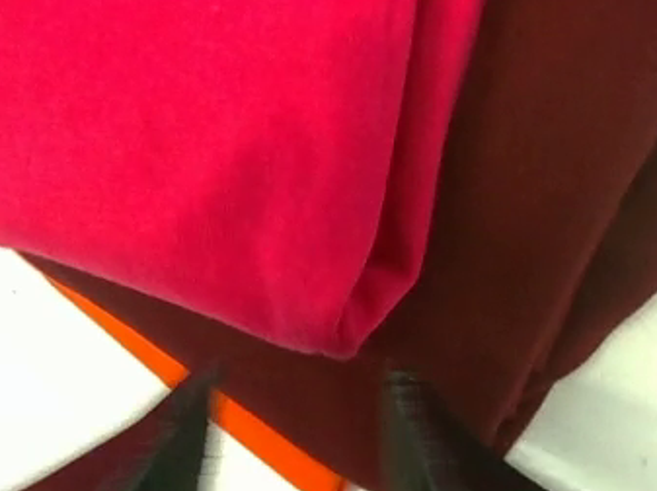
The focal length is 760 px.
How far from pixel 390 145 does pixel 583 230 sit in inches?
1.61

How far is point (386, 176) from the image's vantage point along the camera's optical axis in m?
0.14

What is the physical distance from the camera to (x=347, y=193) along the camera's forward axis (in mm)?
135

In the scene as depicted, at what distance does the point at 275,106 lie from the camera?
0.445 ft

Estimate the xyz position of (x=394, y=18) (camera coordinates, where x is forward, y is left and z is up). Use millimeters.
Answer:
(134, -12, 39)

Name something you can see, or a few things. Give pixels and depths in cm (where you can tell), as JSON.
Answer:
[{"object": "red shirt", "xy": [90, 55], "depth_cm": 15.2}, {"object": "maroon shirt", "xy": [636, 112], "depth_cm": 14.0}, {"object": "orange shirt", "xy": [264, 431]}]

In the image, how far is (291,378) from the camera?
0.18m

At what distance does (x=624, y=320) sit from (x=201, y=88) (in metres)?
0.10

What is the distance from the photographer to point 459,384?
15.7cm

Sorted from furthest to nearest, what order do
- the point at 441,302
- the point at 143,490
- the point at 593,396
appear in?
the point at 593,396 > the point at 441,302 > the point at 143,490

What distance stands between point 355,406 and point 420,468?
0.276ft

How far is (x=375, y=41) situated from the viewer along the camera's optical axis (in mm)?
134

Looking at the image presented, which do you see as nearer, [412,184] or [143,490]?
[143,490]

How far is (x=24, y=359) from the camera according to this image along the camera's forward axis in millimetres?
275

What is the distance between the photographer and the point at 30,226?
0.16m

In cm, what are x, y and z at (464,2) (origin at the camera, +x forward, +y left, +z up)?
(14.0, -2.5, 4.4)

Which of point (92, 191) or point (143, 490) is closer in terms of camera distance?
point (143, 490)
